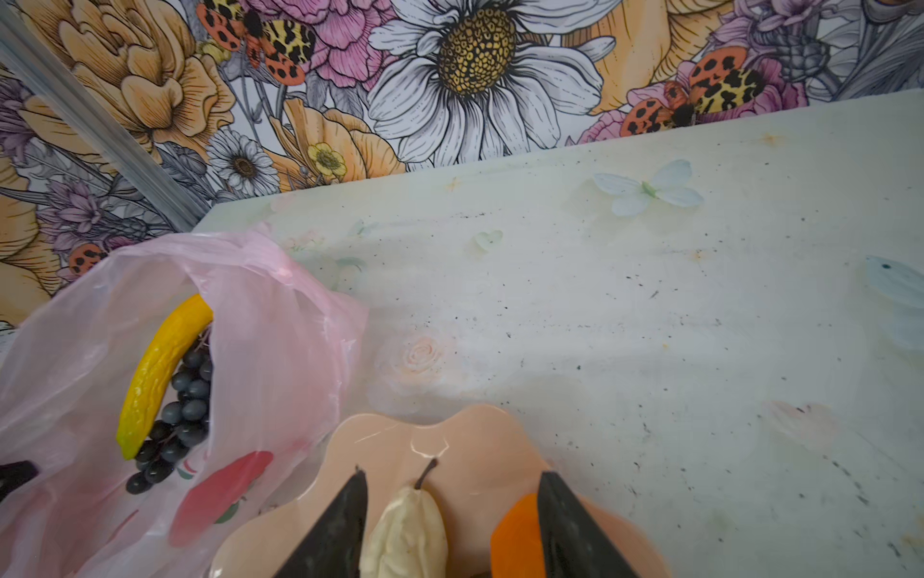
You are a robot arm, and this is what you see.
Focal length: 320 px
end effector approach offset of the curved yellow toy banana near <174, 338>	189 mm.
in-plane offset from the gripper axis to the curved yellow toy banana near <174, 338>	Left 260 mm, then down 73 mm.
